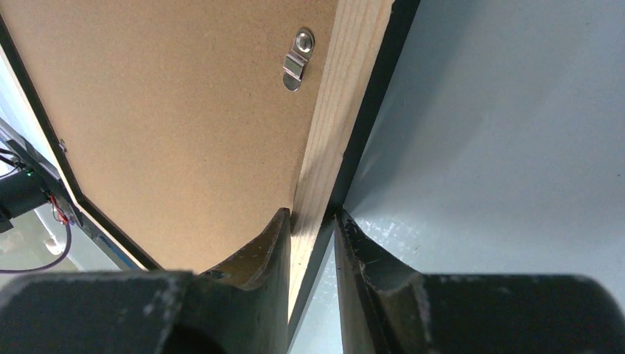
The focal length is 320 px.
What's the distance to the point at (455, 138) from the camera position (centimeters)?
About 11.0 centimeters from the camera.
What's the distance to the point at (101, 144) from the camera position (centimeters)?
About 28.9 centimeters from the camera.
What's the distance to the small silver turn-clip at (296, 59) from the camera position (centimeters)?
About 12.1 centimeters from the camera.
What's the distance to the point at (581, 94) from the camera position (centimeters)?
About 8.1 centimeters from the camera.
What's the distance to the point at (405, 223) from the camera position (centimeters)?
About 14.3 centimeters from the camera.
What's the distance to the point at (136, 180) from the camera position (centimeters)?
About 27.8 centimeters from the camera.
